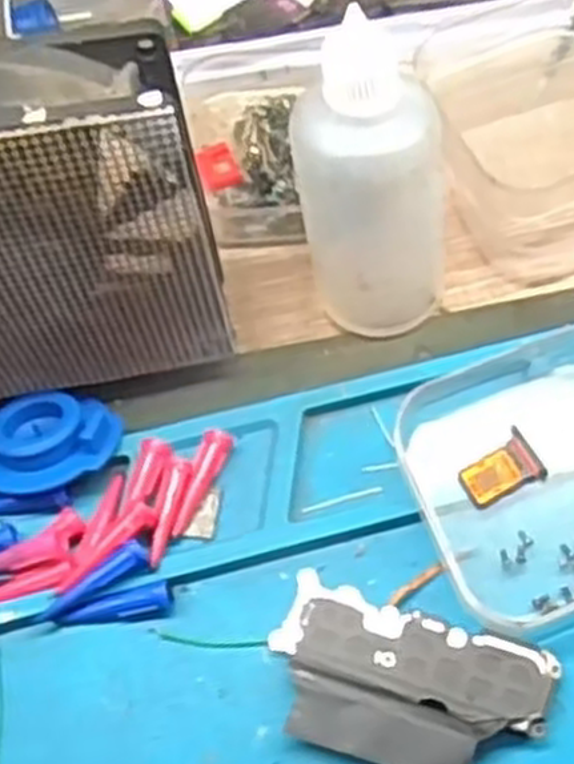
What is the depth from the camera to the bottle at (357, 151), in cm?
23.7
